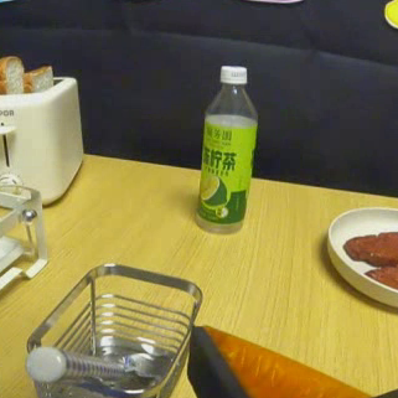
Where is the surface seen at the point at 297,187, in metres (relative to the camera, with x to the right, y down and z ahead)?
(0.156, -0.018, 0.631)

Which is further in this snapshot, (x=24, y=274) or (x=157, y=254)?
(x=157, y=254)

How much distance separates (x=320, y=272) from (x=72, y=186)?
374 millimetres

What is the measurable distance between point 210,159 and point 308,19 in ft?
1.249

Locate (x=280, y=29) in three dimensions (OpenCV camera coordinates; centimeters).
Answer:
(15.5, -32.1, 62.8)

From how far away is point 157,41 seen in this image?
655mm

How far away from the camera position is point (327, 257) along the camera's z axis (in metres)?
0.447

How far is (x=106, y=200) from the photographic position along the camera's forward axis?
550 mm

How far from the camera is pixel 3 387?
0.245 metres

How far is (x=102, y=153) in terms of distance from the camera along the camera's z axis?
0.761m

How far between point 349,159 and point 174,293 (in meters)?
0.491

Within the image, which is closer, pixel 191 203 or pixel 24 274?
pixel 24 274

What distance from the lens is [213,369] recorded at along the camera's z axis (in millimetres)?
123

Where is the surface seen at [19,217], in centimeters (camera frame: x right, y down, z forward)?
(-16.2, 2.1, 34.4)

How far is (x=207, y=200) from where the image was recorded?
477mm

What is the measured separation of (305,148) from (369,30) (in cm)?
27.3

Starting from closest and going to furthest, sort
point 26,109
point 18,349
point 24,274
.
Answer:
point 18,349, point 24,274, point 26,109

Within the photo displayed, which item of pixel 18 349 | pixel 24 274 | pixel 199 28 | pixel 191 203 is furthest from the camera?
pixel 199 28

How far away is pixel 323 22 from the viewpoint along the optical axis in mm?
617

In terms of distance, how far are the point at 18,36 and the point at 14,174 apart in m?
0.403

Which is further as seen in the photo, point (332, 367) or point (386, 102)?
point (386, 102)

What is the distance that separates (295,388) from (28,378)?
233mm

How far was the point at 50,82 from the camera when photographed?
21.77 inches
